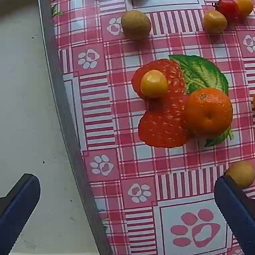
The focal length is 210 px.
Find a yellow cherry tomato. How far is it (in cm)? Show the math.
Pixel: (154, 84)
Endpoints: (149, 70), (158, 98)
Span in pixels = sqrt((158 - 149)**2 + (98 - 70)**2) = 29 px
Real span ~ 2.3 cm
Distance = focal length * real span / span in pixels = 210 * 2.3 / 29 = 16.7 cm
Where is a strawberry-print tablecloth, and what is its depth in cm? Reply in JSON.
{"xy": [191, 165], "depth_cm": 17.4}
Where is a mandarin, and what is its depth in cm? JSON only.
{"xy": [208, 112], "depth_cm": 14.3}
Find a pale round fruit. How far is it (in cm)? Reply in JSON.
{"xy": [241, 172], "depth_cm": 15.0}
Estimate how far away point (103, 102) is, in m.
0.182
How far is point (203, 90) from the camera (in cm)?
15.0
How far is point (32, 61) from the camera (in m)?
0.186
